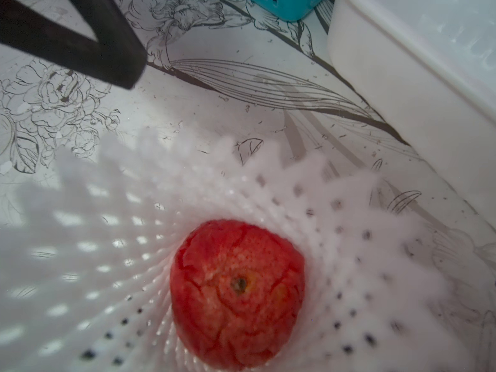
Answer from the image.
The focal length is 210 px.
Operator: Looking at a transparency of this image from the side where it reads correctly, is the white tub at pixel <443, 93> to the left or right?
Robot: Right
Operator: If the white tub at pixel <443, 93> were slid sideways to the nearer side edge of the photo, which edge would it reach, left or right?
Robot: Right
